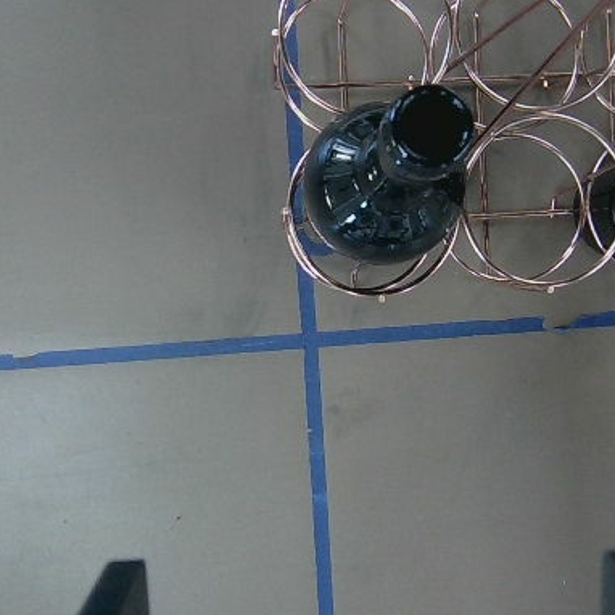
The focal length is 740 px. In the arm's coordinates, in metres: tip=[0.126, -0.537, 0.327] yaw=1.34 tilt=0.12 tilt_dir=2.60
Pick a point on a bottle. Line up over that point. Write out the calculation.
Bottle: pixel (395, 169)
Spot straight below the gripper: (317, 398)
Gap right in the image ≈ 0.018 m
Gap up in the image ≈ 0.102 m
Image right, in the arm's axes = (cos(yaw), sin(yaw)) = (cos(1.34), sin(1.34)) = (0.229, 0.973)
Image up, in the arm's axes = (-sin(yaw), cos(yaw)) = (-0.973, 0.229)
Move = gap right × image right + gap up × image up = 0.018 × (0.229, 0.973) + 0.102 × (-0.973, 0.229) = (-0.095, 0.041) m
Goal = tip + move = (0.126, -0.537) + (-0.095, 0.041) = (0.031, -0.496) m
Distance to move = √((-0.095)² + 0.041²) = 0.103 m
Lined up to begin with (within 0.02 m)? 0.103 ≥ 0.02, so no
